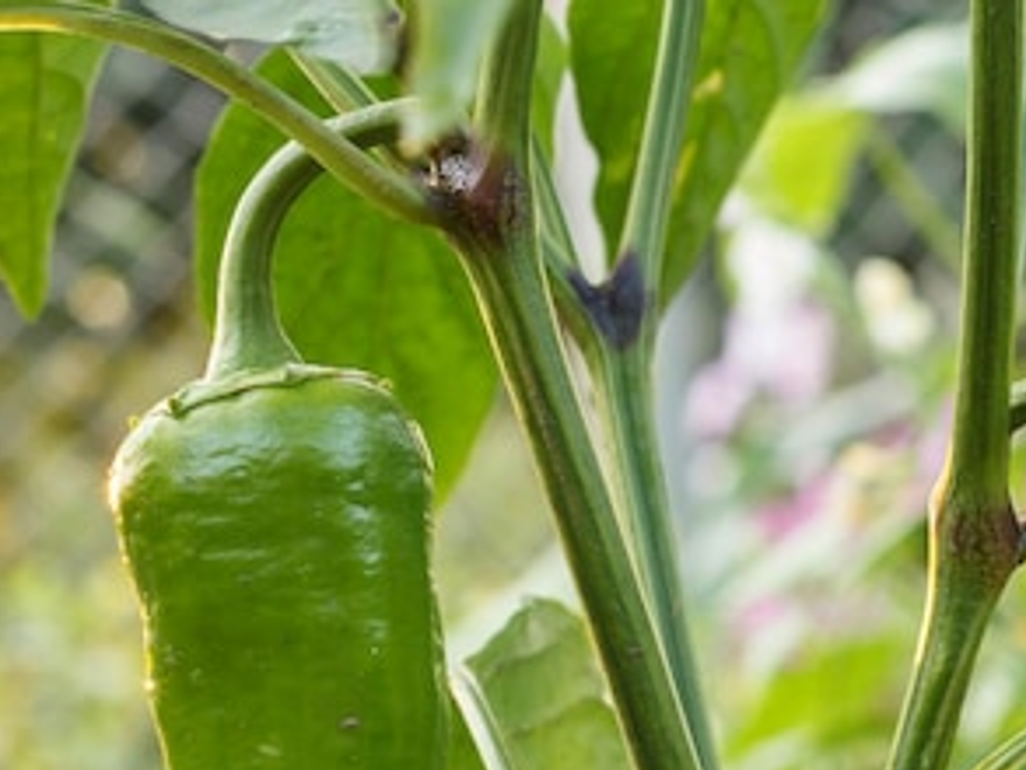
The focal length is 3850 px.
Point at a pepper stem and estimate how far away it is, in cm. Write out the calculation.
Location: (257, 246)
Endpoints: (208, 376), (365, 106)
Size in pixels = √((365 - 208)² + (376 - 106)²) = 312 px
Actual size ≈ 3.9 cm
Depth = focal length · actual size / size in pixels = 3850 · 3.9 / 312 = 48.1 cm
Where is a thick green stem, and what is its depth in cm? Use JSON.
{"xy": [600, 561], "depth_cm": 48.8}
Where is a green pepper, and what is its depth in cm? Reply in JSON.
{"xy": [292, 673], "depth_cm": 46.0}
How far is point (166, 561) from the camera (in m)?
0.462
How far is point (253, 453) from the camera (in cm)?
45.9
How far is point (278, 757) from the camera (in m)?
0.461
